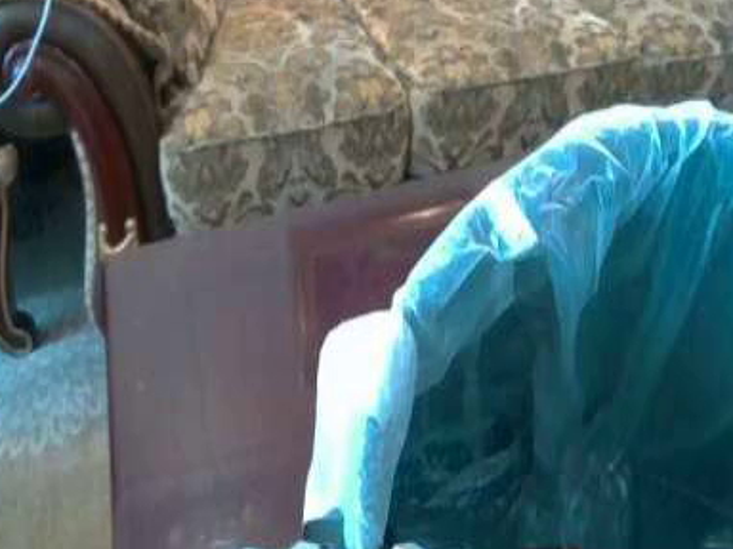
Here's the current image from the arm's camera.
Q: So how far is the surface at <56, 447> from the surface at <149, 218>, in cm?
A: From the surface at <56, 447> to the surface at <149, 218> it is 41 cm.
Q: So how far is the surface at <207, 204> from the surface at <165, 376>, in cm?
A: From the surface at <207, 204> to the surface at <165, 376> it is 57 cm.
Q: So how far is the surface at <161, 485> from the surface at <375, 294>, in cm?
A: From the surface at <161, 485> to the surface at <375, 294> it is 32 cm.
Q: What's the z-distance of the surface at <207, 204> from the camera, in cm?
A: Seen from the camera, the surface at <207, 204> lies at a depth of 123 cm.
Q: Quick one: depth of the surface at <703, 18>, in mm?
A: Along the camera's viewing axis, the surface at <703, 18> is 1535 mm out.
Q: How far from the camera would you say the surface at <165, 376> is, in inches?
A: From the lens, the surface at <165, 376> is about 28 in away.
